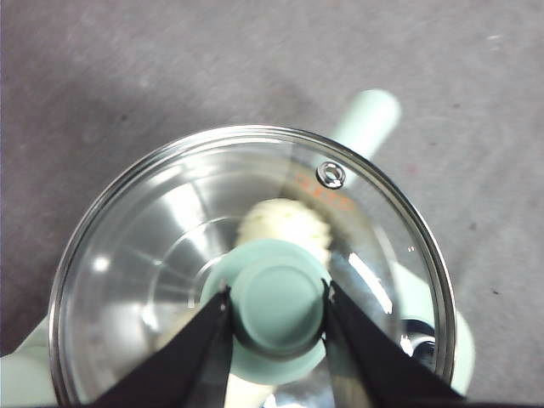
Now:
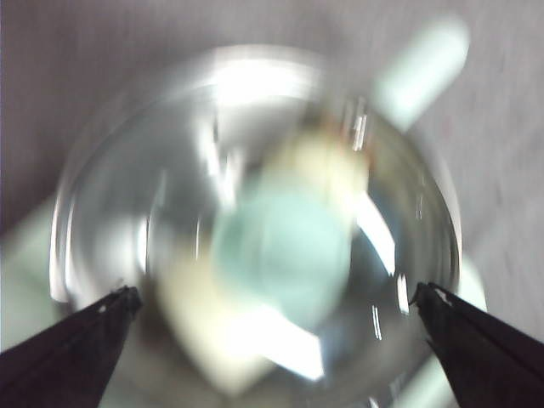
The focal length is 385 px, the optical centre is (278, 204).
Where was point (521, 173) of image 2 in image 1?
[492, 201]
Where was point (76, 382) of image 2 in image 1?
on the gripper
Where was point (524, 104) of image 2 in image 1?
[485, 137]
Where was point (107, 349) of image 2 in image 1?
on the gripper
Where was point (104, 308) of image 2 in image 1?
on the gripper
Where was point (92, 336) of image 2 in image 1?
on the gripper
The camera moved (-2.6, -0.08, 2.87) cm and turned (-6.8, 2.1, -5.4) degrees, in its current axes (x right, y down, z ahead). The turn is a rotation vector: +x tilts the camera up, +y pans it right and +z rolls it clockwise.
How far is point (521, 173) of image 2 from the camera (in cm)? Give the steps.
Match in image 1: (492, 201)
Lens distortion: small
With the camera's turn undone = (492, 201) rotated by (6.8, -2.1, 5.4) degrees = (476, 175)
Shift in x = 476 - 521 = -45 px
Pixels from centre = 476 - 278 = 198 px
Depth = (focal length * move right - pixels from centre * move ahead) / shift = (385 * (-2.6) - 198 * 2.87) / (-45) = (-1001 - 568.26) / (-45) = -1569.26 / (-45) = 34.9 cm
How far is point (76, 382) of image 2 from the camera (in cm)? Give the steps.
Match in image 1: it moves with the camera, so can't triangulate
Depth ≈ 9.4 cm
